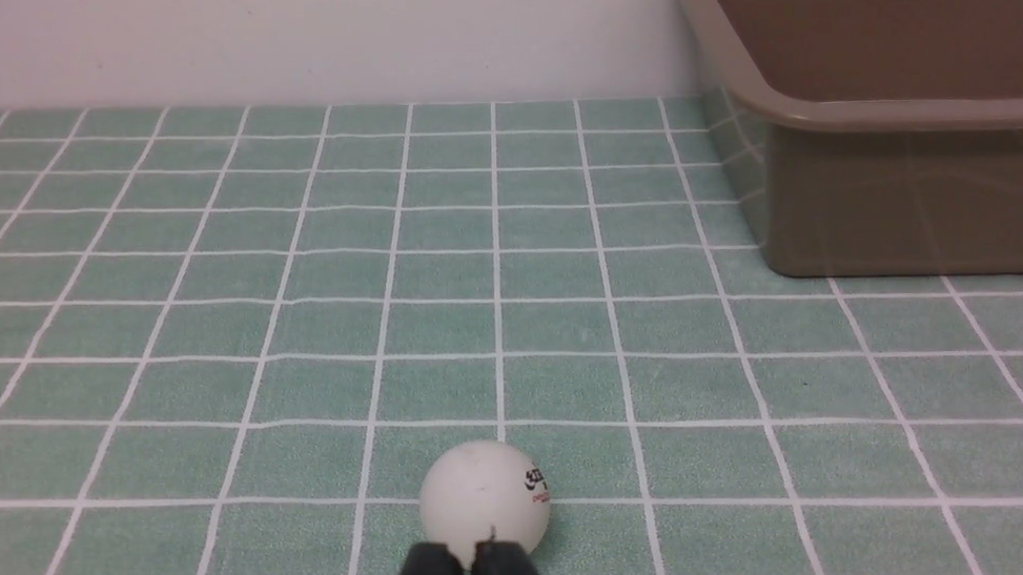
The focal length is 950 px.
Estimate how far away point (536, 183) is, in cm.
46.3
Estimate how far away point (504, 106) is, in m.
0.531
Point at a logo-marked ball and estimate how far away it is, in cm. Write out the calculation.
Location: (486, 504)
Edges: (420, 518), (547, 484)
Size in pixels = sqrt((547 - 420)**2 + (518 - 484)**2) = 131 px
Real size ~ 3.9 cm
Distance = focal length * real size / size in pixels = 950 * 3.9 / 131 = 28.3 cm
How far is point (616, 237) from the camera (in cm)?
42.3
